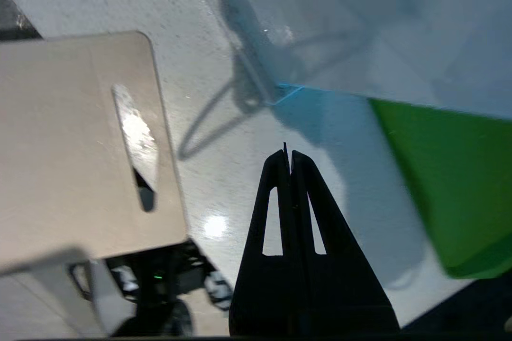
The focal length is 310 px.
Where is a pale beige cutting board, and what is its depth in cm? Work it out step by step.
Position in the image: (47, 200)
Edge pixels: (33, 41), (70, 251)
Apparent size = √((70 − 33)² + (251 − 41)²) = 213 px
Actual size ≈ 23.3 cm
Distance = focal length × actual size / apparent size = 310 × 23.3 / 213 = 33.9 cm
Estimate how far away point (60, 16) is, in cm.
29.6
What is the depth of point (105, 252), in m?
0.376
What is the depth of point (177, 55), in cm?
32.6
